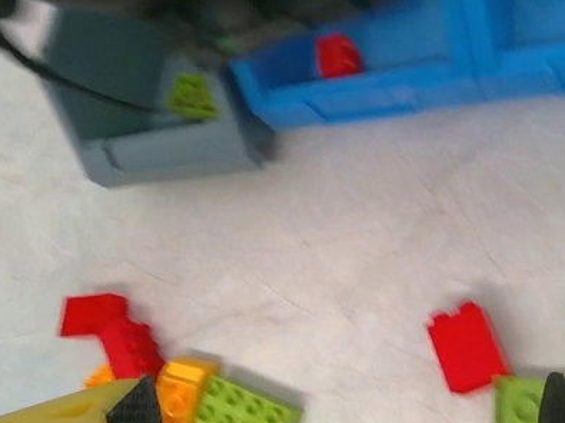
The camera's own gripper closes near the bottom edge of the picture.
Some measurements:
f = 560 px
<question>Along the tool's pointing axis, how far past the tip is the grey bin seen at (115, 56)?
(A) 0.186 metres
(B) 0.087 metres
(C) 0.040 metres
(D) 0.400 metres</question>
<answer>(D) 0.400 metres</answer>
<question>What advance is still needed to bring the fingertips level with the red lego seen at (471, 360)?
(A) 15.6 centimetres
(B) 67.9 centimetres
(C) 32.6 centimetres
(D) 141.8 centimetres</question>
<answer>(A) 15.6 centimetres</answer>
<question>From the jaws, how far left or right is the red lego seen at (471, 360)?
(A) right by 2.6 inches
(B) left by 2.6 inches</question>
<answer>(A) right by 2.6 inches</answer>
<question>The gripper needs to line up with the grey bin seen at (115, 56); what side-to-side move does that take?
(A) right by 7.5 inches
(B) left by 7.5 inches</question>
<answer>(B) left by 7.5 inches</answer>
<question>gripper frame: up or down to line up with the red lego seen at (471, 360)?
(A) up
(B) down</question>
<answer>(B) down</answer>
